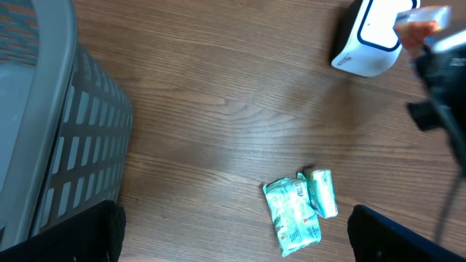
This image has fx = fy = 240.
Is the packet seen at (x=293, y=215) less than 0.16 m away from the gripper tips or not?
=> no
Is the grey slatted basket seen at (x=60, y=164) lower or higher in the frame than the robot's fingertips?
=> higher
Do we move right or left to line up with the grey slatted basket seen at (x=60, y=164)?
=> left
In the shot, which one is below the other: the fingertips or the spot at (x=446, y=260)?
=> the spot at (x=446, y=260)
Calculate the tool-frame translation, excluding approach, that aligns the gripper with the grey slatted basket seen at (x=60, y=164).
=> left 4.9 in, then down 0.9 in
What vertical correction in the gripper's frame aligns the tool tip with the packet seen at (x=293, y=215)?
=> down 8.6 in
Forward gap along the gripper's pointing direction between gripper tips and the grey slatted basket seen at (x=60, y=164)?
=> 2.7 in
